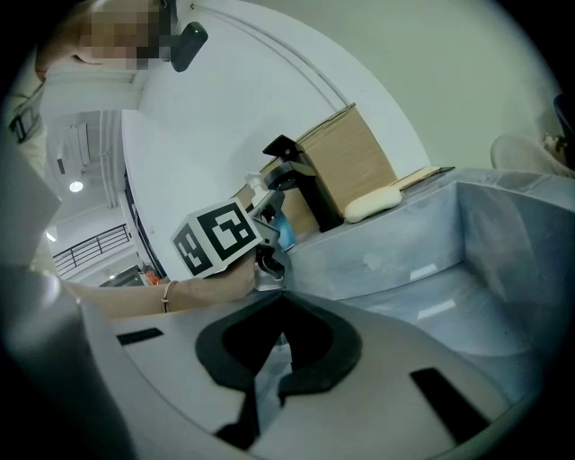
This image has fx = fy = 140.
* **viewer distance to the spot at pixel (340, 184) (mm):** 277
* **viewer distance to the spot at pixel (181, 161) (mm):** 556
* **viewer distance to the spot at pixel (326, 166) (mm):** 277
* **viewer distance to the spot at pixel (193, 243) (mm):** 122
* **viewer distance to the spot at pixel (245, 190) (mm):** 396
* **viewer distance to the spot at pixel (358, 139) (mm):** 230
